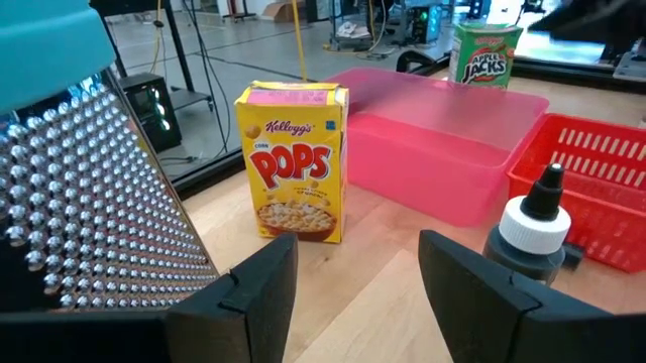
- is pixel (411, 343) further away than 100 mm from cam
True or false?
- True.
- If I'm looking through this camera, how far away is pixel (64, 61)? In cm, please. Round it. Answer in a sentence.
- Relative to the camera, pixel (64, 61) sits at a depth of 8 cm.
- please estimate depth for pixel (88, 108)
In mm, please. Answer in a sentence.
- The camera sees pixel (88, 108) at a depth of 88 mm.
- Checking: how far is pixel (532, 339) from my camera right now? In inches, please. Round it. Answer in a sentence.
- The z-distance from the camera to pixel (532, 339) is 2 in.
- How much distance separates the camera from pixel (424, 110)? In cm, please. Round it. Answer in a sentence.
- From the viewpoint of this photo, pixel (424, 110) is 44 cm away.
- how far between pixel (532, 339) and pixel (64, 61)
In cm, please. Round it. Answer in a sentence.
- Pixel (64, 61) lies at a distance from pixel (532, 339) of about 12 cm.
